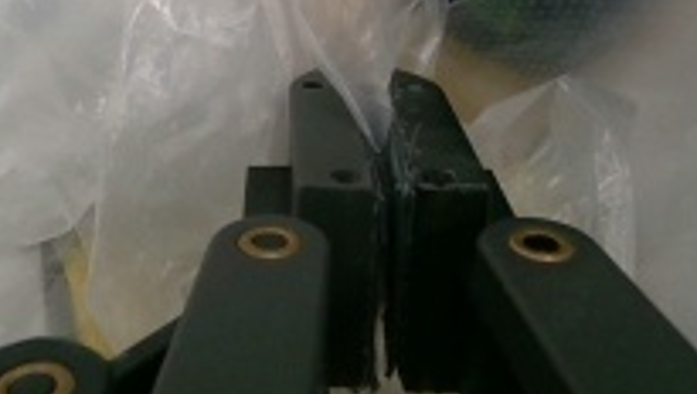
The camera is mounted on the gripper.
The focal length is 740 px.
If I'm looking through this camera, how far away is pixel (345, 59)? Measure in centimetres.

11.8 centimetres

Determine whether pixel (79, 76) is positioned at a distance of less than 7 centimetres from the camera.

no

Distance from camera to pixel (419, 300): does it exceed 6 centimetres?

yes

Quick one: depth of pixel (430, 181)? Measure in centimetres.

8.4 centimetres

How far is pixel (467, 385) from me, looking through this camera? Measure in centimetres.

8.6 centimetres

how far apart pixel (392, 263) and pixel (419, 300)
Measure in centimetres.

0.6 centimetres

